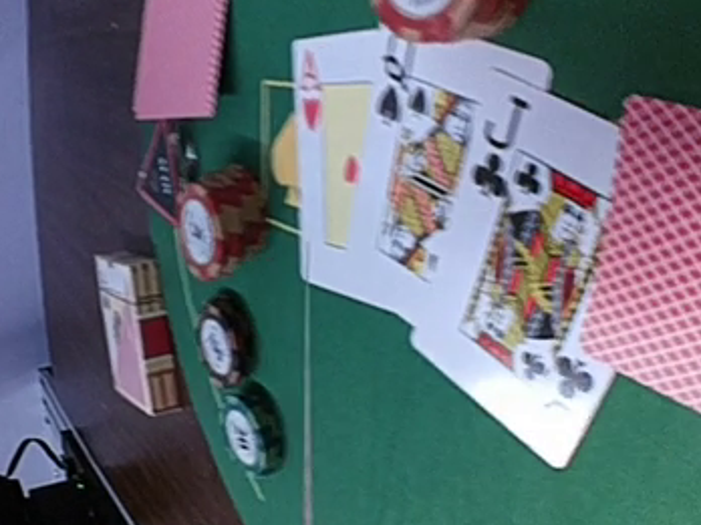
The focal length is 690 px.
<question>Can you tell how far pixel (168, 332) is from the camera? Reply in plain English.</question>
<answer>Pixel (168, 332) has a depth from the camera of 38.2 cm.</answer>
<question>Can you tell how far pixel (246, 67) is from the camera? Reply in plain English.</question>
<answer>Pixel (246, 67) has a depth from the camera of 26.4 cm.</answer>
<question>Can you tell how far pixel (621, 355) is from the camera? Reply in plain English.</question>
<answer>Pixel (621, 355) has a depth from the camera of 15.3 cm.</answer>
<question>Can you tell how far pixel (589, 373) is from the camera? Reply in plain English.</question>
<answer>Pixel (589, 373) has a depth from the camera of 16.1 cm.</answer>
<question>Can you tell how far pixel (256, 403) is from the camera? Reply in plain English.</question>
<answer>Pixel (256, 403) has a depth from the camera of 29.5 cm.</answer>
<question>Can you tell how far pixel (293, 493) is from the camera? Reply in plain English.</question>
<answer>Pixel (293, 493) has a depth from the camera of 29.4 cm.</answer>
